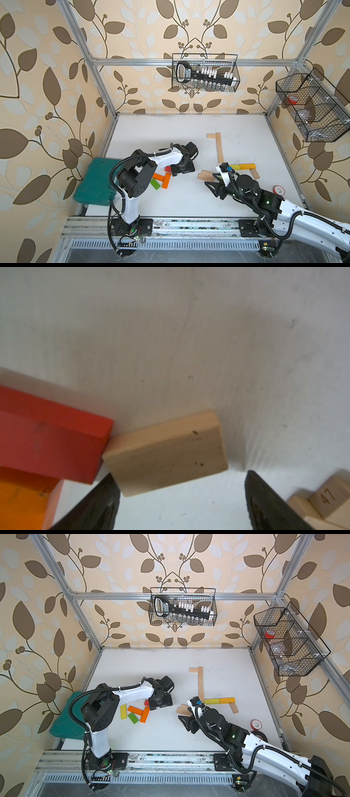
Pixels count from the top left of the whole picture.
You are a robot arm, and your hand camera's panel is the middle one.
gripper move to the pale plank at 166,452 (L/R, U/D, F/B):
left by 1 cm, then up by 3 cm, then back by 1 cm
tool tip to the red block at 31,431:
8 cm
